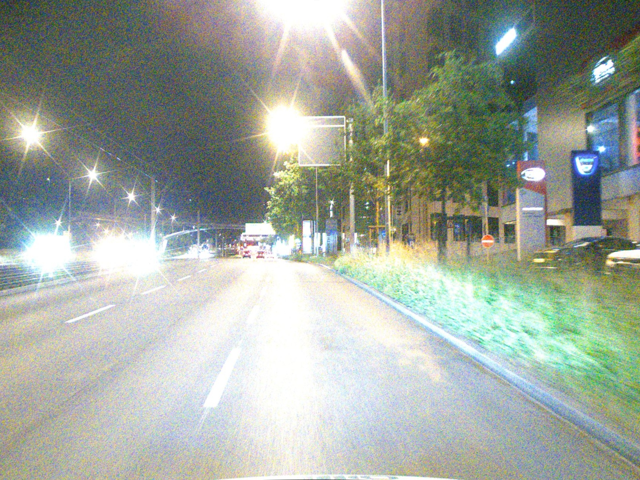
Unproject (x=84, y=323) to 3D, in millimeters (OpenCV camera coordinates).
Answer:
(-4245, 1422, 11588)

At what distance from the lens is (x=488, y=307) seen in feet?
32.8

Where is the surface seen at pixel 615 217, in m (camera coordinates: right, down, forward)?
(17.70, -1.26, 38.90)

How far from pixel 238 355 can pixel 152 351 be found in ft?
3.96

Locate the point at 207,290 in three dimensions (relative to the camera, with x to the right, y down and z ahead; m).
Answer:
(-3.43, 1.46, 19.61)

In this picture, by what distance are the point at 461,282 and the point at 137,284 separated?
43.4 ft

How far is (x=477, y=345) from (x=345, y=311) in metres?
5.71

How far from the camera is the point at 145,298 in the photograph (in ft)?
54.0

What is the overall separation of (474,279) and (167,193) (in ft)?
158

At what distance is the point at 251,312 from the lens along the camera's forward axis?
13.7 meters

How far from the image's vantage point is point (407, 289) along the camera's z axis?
14.6m

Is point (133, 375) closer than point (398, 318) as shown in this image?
Yes

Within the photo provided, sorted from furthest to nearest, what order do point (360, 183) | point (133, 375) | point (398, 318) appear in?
point (360, 183) → point (398, 318) → point (133, 375)

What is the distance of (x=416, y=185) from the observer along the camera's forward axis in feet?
58.2

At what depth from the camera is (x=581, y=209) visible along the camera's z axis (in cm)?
2638

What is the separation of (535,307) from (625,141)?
810 inches

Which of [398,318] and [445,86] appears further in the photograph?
[445,86]

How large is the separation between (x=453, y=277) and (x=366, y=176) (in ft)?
45.2

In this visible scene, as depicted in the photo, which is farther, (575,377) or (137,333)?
(137,333)

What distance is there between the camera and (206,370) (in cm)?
756

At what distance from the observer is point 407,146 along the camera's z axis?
1730cm

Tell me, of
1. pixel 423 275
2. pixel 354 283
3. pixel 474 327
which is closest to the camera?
pixel 474 327

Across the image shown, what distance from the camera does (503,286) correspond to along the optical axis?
1051 cm
